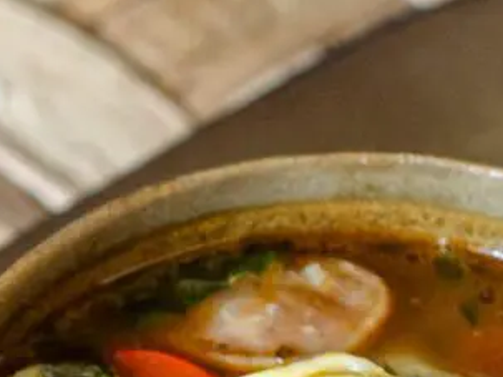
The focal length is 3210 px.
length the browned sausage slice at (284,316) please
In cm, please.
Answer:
2.5 cm.
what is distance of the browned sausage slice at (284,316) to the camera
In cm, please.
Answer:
35.3 cm.
